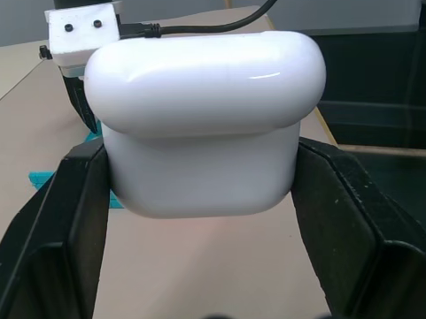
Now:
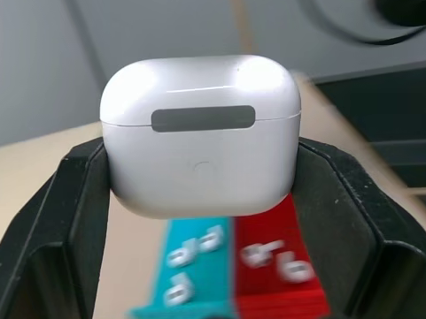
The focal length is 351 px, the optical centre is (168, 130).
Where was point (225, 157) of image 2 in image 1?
moved
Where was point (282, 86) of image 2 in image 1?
moved
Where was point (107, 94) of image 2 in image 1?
moved
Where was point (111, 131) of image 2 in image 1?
moved
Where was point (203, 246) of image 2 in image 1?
hidden
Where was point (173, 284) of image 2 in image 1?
hidden
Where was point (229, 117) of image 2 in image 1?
moved
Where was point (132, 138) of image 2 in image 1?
moved
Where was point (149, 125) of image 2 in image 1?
moved
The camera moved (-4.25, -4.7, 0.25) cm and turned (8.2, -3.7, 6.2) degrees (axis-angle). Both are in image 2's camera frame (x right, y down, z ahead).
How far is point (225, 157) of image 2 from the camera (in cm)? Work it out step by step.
Same point in image 1: it moved, so can't triangulate
Depth by eye ≈ 8.8 cm
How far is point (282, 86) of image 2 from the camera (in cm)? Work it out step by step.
Same point in image 1: it moved, so can't triangulate
Depth by eye ≈ 8.5 cm
